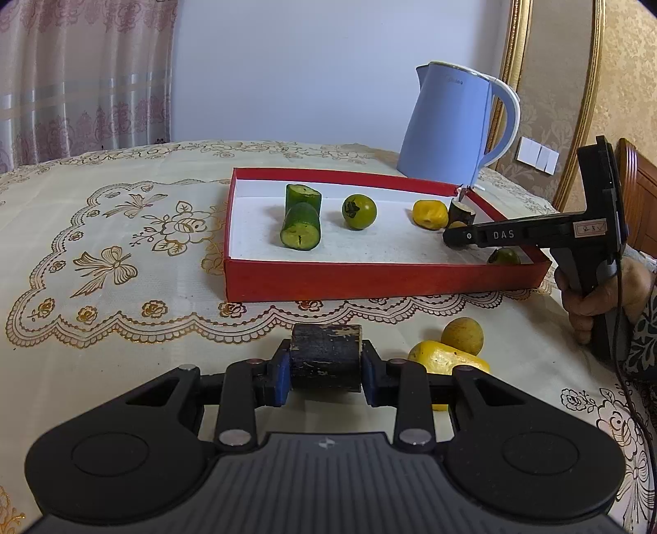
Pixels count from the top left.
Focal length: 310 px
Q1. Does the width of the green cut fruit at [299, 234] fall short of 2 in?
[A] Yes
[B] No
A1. [A] Yes

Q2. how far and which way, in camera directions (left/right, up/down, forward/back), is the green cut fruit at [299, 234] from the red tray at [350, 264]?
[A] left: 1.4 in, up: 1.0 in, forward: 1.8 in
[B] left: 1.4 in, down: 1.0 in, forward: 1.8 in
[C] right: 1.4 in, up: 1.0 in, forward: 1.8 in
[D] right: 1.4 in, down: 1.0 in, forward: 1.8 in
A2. [A] left: 1.4 in, up: 1.0 in, forward: 1.8 in

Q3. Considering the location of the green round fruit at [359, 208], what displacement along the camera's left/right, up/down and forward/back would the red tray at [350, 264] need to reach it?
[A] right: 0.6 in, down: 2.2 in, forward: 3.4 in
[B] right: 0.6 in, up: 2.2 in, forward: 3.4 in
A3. [B] right: 0.6 in, up: 2.2 in, forward: 3.4 in

